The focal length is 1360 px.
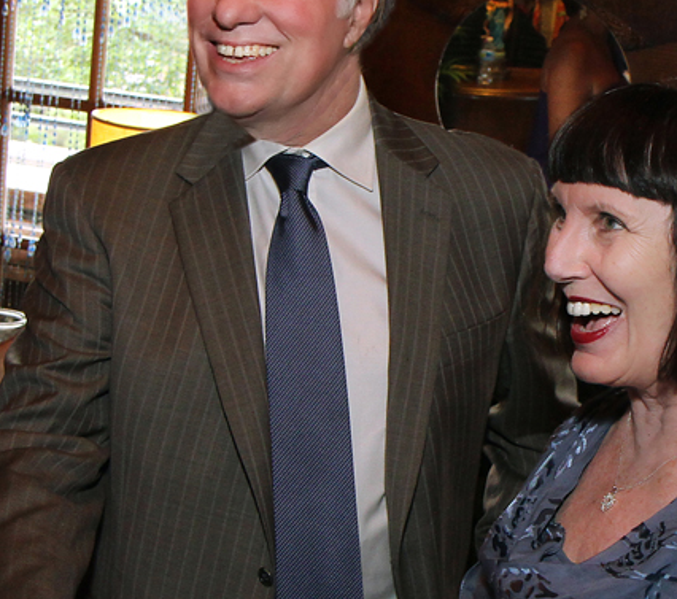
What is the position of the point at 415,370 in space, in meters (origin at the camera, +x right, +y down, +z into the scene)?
(0.10, 0.10, 1.90)

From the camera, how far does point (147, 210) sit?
1.91 meters

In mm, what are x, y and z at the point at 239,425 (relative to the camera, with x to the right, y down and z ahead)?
(-131, 166, 1792)

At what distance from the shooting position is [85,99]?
5.21 m

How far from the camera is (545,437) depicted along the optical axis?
2.16 m

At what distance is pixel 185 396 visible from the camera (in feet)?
5.95

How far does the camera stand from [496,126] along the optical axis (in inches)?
141

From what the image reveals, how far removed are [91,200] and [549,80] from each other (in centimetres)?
189

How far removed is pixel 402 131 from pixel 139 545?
754 millimetres

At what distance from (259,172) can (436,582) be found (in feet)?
2.10

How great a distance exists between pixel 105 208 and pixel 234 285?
0.22 meters

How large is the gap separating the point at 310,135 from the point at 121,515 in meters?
0.63

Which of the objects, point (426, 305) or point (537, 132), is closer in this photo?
point (426, 305)

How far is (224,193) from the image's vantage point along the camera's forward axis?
1.94 metres

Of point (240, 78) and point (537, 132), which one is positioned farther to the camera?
point (537, 132)

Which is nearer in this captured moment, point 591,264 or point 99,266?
point 591,264

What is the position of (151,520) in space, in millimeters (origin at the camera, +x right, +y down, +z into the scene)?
(-250, 296, 1800)

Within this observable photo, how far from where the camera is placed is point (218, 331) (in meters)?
1.83

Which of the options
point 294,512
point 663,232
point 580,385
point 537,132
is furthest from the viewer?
point 537,132

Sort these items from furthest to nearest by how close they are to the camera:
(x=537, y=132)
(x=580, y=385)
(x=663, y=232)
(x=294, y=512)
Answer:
1. (x=537, y=132)
2. (x=580, y=385)
3. (x=294, y=512)
4. (x=663, y=232)

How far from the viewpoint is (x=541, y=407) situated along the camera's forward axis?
7.01 ft

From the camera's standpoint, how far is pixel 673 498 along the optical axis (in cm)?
150

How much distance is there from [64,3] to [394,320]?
11.9ft
